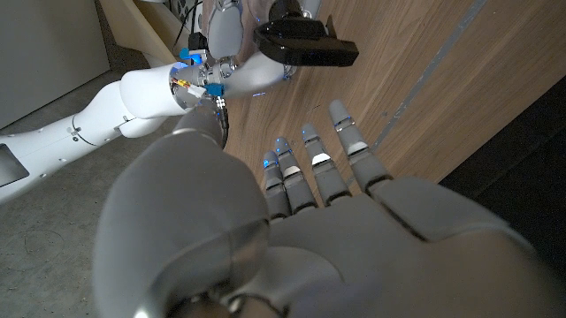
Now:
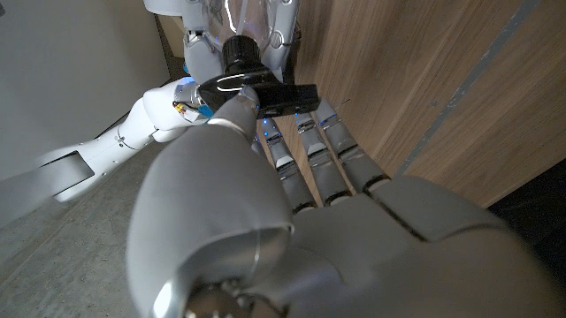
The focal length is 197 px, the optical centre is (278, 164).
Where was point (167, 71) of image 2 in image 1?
[107, 61]
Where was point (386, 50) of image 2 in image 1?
[352, 66]
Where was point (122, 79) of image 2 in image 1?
[44, 62]
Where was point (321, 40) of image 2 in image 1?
hidden
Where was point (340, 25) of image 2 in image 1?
hidden
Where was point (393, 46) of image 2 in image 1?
[358, 63]
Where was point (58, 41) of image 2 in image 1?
out of view
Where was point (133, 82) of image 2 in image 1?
[60, 67]
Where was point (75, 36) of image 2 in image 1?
out of view
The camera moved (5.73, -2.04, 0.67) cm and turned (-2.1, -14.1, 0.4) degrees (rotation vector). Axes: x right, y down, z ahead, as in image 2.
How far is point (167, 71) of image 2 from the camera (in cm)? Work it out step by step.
In image 1: (107, 61)
Lens distortion: small, but non-square pixels can throw off triangulation
Depth by eye ≈ 141.8 cm
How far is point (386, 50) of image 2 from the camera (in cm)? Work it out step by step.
In image 1: (352, 66)
Lens distortion: small, but non-square pixels can throw off triangulation
Depth by eye ≈ 35.2 cm
